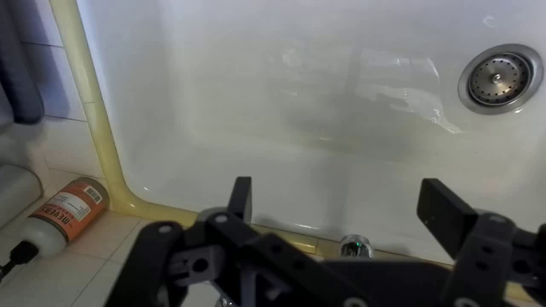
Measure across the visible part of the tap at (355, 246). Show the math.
Physical size ≈ 2.1 cm
Endpoints: (341, 246), (370, 246)
Size in the image = 370 - 341 = 29 px
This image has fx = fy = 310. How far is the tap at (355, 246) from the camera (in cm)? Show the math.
Depth = focal length × physical size / size in the image = 310 × 2.1 / 29 = 22.4 cm
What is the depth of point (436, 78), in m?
0.50
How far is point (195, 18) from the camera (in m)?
0.53
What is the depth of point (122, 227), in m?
0.55
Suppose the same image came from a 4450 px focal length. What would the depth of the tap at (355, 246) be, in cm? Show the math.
Depth = focal length × physical size / size in the image = 4450 × 2.1 / 29 = 322.2 cm
